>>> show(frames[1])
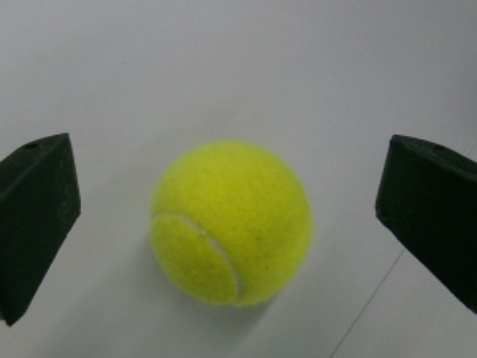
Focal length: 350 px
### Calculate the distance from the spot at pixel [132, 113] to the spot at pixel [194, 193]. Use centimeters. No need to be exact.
9

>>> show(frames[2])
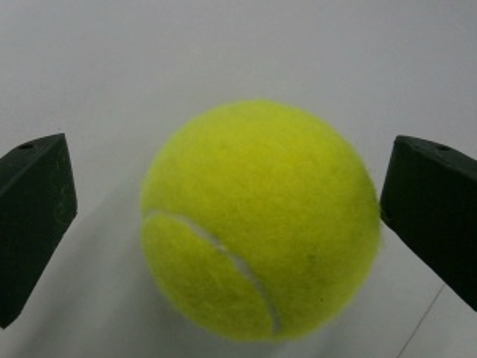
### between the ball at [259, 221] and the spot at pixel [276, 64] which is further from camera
spot at pixel [276, 64]

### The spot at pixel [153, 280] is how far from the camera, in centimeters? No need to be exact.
12

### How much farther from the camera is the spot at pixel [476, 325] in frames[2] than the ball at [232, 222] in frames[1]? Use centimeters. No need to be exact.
3

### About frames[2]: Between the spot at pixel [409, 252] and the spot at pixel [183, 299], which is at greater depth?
spot at pixel [409, 252]

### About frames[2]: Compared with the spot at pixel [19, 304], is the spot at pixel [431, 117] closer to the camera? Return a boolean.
false

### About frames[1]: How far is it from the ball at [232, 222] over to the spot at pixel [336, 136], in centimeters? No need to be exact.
12

